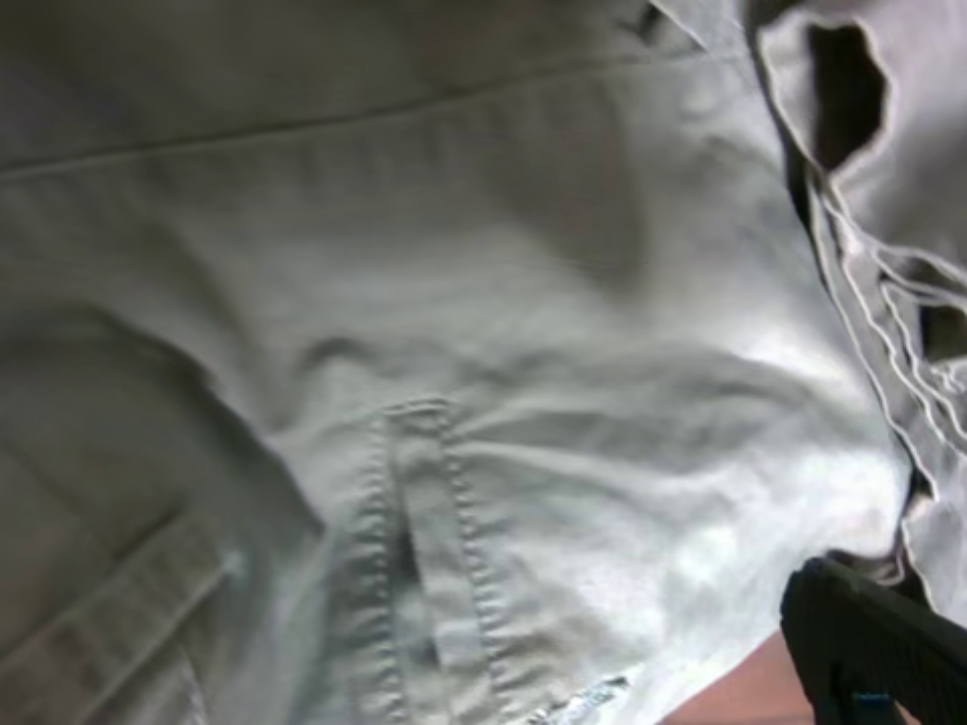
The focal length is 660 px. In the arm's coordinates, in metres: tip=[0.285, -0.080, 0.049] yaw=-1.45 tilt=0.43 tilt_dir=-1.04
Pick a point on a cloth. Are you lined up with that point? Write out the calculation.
Cloth: pixel (359, 421)
Going straight down, the gripper lands at: (377, 449)
Gap right in the picture ≈ -0.003 m
Gap up in the picture ≈ 0.006 m
Picture right, in the arm's axes = (cos(yaw), sin(yaw)) = (cos(-1.45), sin(-1.45)) = (0.121, -0.993)
Picture up, in the arm's axes = (-sin(yaw), cos(yaw)) = (0.993, 0.121)
Move = gap right × picture right + gap up × picture up = -0.003 × (0.121, -0.993) + 0.006 × (0.993, 0.121) = (0.006, 0.004) m
Target = tip + move = (0.285, -0.080) + (0.006, 0.004) = (0.291, -0.076) m
Distance to move = √(0.006² + 0.004²) = 0.007 m
Lined up (within 0.02 m)? 0.007 < 0.02, so yes
